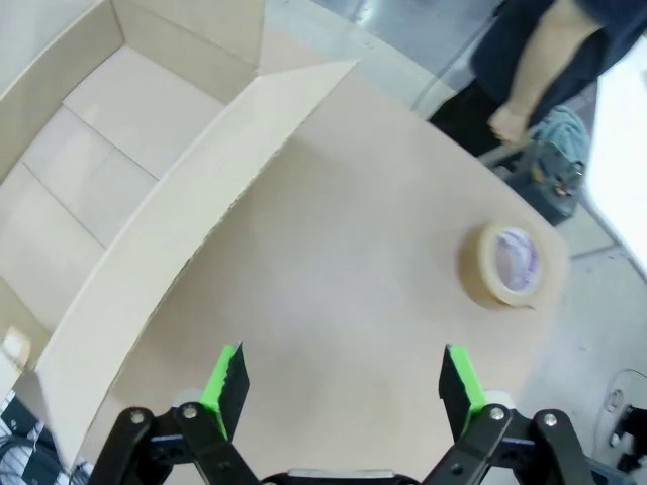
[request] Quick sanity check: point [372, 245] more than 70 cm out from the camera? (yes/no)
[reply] No.
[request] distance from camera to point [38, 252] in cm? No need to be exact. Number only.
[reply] 33
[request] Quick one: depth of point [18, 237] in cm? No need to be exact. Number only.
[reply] 33
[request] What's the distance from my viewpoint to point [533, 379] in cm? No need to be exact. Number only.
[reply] 141
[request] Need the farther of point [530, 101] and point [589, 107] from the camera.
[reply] point [589, 107]
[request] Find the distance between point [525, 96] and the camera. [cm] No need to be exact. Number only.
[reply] 63
